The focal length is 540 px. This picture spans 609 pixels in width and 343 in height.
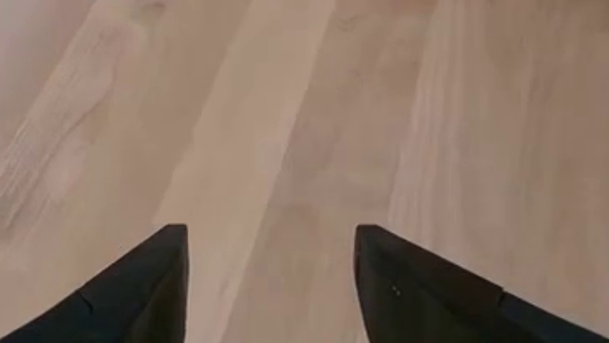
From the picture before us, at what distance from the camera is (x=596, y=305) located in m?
0.197

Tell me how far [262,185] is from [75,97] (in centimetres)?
11.6

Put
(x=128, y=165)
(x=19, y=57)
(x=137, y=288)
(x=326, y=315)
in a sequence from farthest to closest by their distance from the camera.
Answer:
(x=19, y=57) → (x=128, y=165) → (x=326, y=315) → (x=137, y=288)

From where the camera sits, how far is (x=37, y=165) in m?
0.250

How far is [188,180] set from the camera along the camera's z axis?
23.7 centimetres

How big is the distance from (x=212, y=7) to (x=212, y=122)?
0.253ft

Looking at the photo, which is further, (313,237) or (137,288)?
(313,237)

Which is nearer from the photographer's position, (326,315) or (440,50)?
(326,315)

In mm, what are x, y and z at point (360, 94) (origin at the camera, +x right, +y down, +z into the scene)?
(24, -35, 250)

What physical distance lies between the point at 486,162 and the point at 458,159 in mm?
11

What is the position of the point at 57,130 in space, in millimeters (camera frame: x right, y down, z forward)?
(-125, -21, 259)

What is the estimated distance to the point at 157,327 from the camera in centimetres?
7.7

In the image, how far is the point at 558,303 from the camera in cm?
19.8

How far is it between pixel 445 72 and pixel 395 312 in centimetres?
18.2

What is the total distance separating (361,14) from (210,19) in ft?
0.262

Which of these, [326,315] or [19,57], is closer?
[326,315]

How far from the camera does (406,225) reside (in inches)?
8.55

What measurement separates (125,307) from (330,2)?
24.0 centimetres

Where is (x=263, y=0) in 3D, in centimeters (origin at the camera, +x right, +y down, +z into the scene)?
(-2.3, -9.2, 28.6)

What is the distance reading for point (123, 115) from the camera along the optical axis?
0.259 m

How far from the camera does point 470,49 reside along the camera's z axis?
0.839 ft

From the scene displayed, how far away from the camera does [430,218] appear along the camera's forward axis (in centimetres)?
21.8

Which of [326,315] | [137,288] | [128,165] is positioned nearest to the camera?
[137,288]
